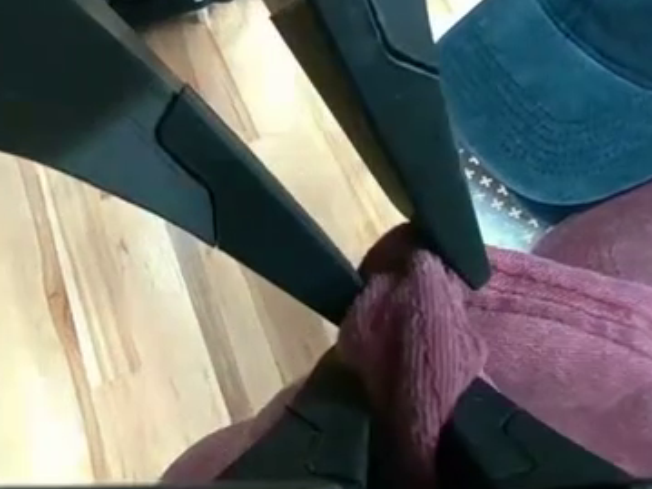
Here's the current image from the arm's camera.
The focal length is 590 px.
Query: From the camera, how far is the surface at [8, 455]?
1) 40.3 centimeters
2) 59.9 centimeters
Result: 1
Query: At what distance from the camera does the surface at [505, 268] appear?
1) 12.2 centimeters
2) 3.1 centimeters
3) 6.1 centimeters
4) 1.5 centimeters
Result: 1
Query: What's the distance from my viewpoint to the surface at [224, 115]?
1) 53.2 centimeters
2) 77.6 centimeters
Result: 1
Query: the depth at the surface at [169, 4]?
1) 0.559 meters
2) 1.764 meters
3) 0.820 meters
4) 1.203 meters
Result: 1
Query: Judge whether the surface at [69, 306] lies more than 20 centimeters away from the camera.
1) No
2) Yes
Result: 2
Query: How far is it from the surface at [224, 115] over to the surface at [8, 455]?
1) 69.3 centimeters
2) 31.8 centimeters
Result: 2
